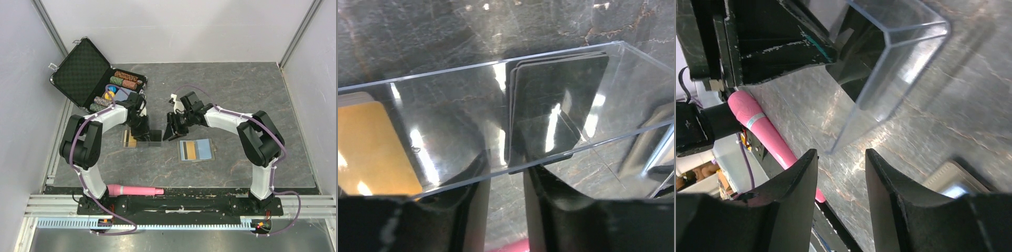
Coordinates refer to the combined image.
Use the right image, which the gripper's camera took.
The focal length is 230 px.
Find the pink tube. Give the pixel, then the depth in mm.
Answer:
[761,134], 365 mm

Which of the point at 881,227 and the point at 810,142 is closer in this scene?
the point at 881,227

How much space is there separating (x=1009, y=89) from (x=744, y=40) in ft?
0.51

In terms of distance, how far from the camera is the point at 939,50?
13.9 centimetres

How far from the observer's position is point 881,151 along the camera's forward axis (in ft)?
0.68

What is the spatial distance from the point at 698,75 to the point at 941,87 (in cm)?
14.7

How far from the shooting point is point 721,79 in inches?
5.37

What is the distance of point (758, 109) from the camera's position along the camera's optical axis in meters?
0.38

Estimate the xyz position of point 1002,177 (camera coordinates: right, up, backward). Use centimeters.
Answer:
(9.7, -3.2, -13.9)

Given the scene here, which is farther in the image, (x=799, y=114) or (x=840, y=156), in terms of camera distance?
(x=799, y=114)

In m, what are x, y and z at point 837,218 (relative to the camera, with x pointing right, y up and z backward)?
(-0.009, -0.132, -0.324)

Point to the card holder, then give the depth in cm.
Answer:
(957,182), 15.5 cm

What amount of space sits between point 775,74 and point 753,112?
9.07 inches

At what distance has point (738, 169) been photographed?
66.8cm

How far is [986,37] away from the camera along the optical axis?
0.394 ft

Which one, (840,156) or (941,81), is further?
(840,156)

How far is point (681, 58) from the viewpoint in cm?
62.1

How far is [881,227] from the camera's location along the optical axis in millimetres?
90

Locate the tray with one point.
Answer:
(884, 58)

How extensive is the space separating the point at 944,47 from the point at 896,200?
0.11 metres
